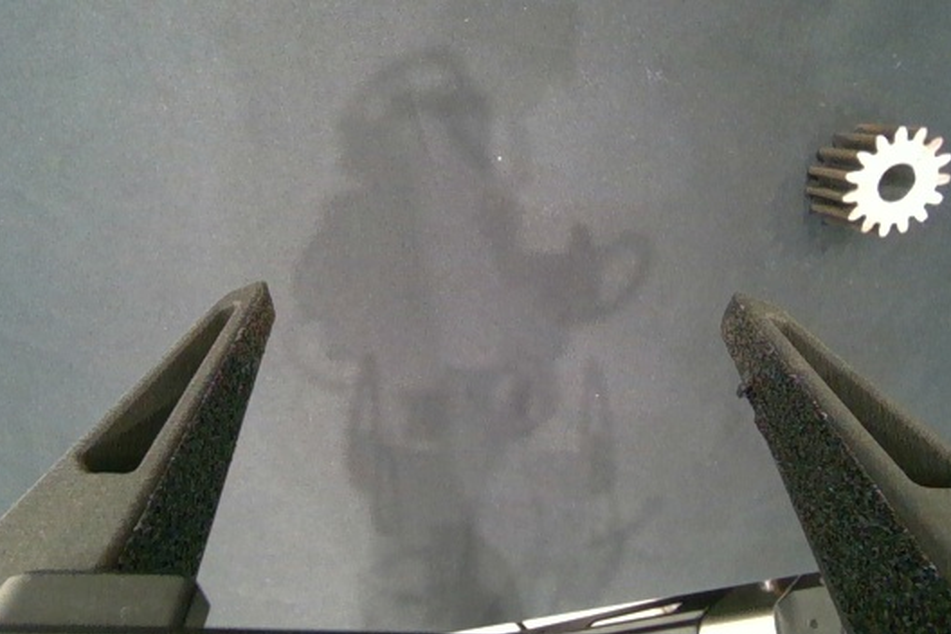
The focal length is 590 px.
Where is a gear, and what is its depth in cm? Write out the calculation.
Position in the image: (872, 164)
Edges: (876, 223), (882, 126)
Apparent size = sqrt((882 - 876)**2 + (223 - 126)**2) = 97 px
True size ~ 3.7 cm
Depth = focal length * true size / apparent size = 590 * 3.7 / 97 = 22.5 cm
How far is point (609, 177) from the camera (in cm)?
24.7
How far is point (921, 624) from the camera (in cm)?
7.1
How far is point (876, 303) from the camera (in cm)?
27.3
